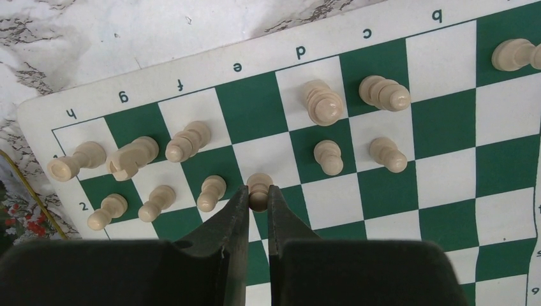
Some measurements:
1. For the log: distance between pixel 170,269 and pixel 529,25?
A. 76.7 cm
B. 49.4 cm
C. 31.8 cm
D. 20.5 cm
D. 20.5 cm
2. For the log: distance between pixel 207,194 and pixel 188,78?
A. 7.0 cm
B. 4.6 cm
A. 7.0 cm
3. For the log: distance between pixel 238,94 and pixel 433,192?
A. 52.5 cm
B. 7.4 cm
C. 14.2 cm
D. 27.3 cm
C. 14.2 cm
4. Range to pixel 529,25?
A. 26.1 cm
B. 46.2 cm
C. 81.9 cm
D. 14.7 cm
D. 14.7 cm
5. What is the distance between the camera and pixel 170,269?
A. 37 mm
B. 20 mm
A. 37 mm
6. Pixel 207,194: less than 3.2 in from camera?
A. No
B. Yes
A. No
